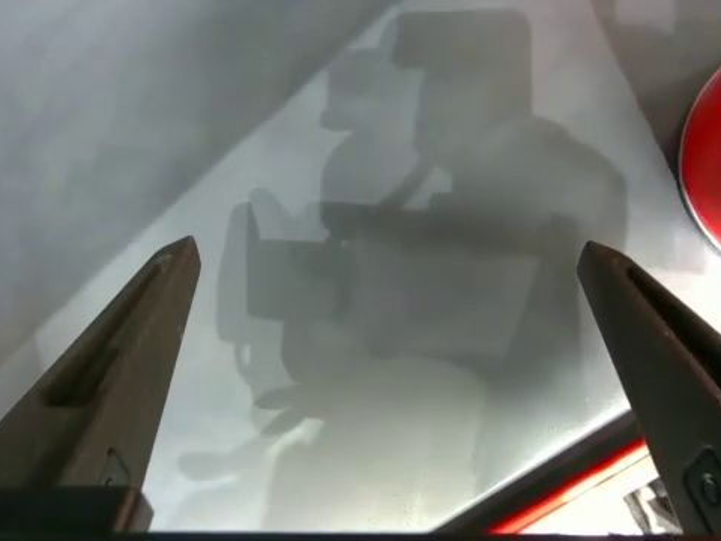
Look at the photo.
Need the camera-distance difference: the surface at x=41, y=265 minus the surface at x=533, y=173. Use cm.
about 5.0 cm
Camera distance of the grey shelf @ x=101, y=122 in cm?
about 19.1 cm
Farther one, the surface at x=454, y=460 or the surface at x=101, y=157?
the surface at x=101, y=157
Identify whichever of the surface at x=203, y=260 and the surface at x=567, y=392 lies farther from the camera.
the surface at x=203, y=260
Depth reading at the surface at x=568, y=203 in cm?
about 14.3 cm
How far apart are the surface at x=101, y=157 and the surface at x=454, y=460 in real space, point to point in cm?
about 17.0 cm
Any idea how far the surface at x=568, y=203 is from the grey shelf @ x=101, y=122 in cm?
about 17.3 cm
